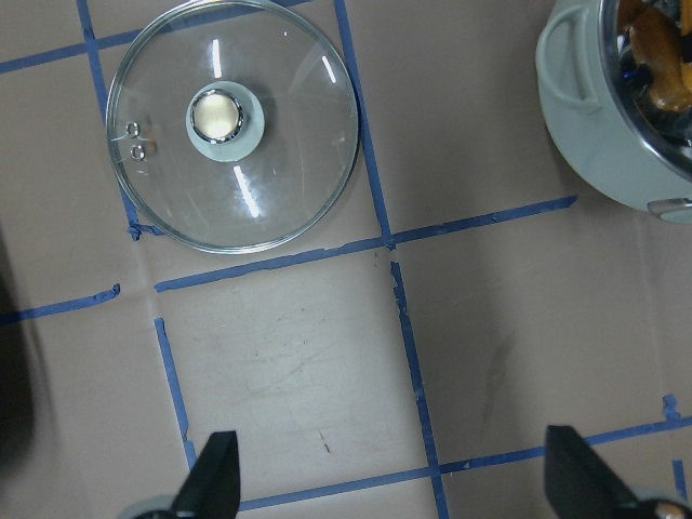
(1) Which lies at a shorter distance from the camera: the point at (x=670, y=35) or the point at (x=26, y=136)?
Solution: point at (x=670, y=35)
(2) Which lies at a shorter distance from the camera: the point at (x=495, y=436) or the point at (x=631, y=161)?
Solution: point at (x=631, y=161)
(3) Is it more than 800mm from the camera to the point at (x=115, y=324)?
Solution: no
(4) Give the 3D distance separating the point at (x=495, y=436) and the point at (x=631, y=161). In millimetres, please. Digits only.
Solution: 290
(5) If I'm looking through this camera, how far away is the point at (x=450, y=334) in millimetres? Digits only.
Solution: 491
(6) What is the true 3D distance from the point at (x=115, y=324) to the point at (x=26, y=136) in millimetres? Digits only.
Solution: 202
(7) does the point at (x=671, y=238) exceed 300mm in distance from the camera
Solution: yes
